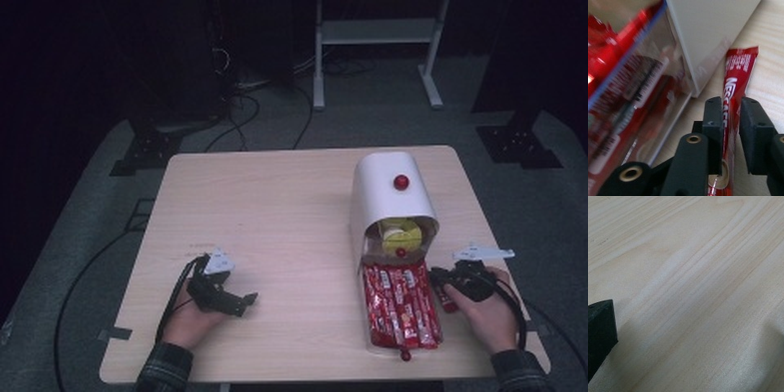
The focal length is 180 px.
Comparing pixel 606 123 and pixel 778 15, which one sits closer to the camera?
pixel 606 123

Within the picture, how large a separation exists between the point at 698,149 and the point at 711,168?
0.055 ft

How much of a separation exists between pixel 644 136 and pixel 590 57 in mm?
40

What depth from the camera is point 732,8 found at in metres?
0.107

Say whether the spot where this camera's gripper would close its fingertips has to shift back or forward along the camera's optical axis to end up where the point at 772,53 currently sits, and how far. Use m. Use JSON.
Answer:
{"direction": "forward", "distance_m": 0.034}

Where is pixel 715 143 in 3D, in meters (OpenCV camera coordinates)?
(0.012, 0.018, 0.071)

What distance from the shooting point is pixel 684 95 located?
10.7cm

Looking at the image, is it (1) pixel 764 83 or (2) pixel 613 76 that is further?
(1) pixel 764 83

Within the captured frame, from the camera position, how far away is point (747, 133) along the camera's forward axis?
0.075 meters

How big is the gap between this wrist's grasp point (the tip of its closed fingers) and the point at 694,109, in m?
0.030

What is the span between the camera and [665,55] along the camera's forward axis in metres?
0.077

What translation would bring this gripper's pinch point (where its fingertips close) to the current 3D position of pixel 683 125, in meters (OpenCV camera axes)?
(-0.027, 0.013, 0.019)

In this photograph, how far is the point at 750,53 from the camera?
0.135 meters

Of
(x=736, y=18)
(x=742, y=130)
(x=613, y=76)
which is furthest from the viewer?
(x=736, y=18)

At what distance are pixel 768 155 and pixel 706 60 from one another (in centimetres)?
6.2

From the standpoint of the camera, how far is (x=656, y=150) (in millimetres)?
103

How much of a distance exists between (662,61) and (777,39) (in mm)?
123

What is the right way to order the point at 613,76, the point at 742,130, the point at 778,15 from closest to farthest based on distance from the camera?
the point at 613,76 → the point at 742,130 → the point at 778,15

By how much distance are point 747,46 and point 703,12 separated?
0.086 metres

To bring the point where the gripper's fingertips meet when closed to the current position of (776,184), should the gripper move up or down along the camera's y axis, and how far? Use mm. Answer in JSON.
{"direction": "down", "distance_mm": 25}

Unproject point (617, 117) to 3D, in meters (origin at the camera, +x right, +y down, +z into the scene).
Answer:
(-0.025, 0.007, 0.070)

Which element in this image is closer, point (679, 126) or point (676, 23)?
point (676, 23)

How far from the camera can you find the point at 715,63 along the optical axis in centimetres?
11.8

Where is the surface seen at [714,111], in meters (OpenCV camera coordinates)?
(0.014, 0.006, 0.081)

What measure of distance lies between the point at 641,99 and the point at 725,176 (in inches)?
2.05

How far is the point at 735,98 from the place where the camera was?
10.5cm

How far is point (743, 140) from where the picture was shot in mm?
83
